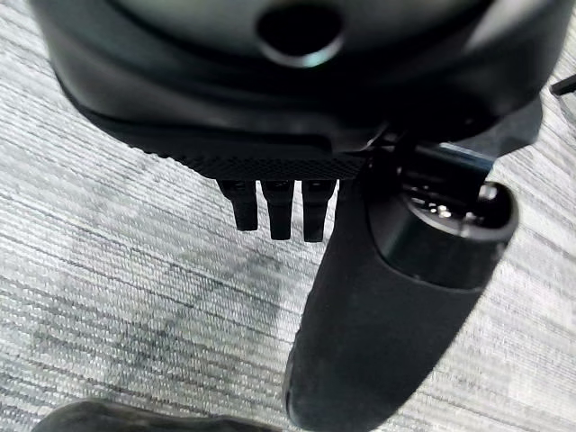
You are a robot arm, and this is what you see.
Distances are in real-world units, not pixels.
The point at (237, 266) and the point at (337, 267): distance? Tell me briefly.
Estimated: 18.2 centimeters.
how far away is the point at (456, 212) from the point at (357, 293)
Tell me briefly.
Best guess: 2.6 centimeters.
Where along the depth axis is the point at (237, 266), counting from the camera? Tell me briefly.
23.4 centimeters.
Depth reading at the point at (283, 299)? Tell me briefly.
24.5 centimeters.
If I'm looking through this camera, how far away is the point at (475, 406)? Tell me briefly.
I'd estimate 29.6 centimeters.
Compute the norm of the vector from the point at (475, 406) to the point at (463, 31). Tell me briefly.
The distance is about 37.7 centimeters.
